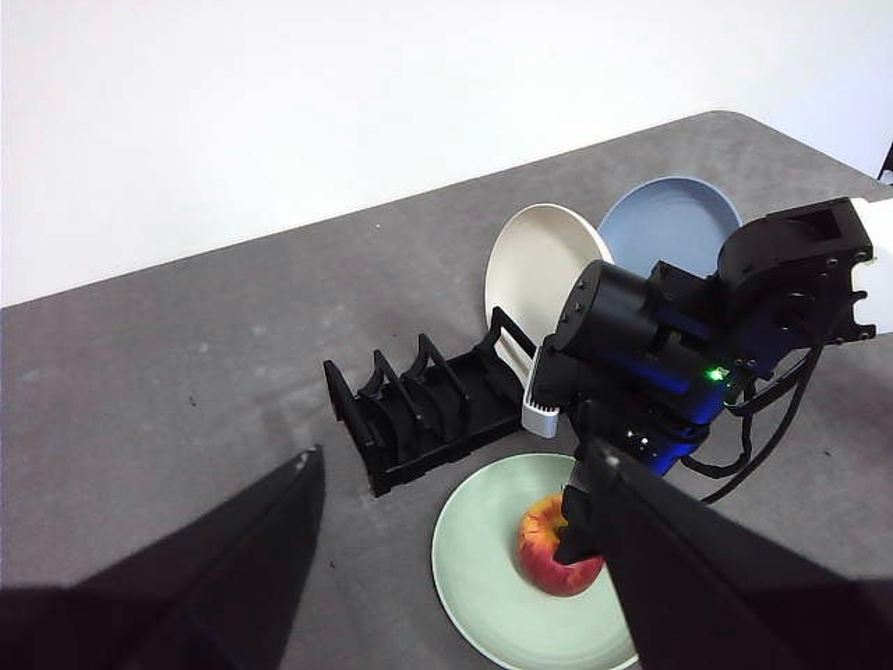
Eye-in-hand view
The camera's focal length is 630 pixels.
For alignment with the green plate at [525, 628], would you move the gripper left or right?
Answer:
right
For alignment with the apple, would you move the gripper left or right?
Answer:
right
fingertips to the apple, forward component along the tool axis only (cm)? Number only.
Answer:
30.4
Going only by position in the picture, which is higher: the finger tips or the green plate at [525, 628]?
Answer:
the finger tips
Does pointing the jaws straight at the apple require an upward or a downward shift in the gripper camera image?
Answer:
down
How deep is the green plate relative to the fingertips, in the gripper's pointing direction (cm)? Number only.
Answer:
27.7
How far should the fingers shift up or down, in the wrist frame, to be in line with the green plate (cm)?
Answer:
down: 32.3
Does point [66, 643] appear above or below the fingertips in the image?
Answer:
below
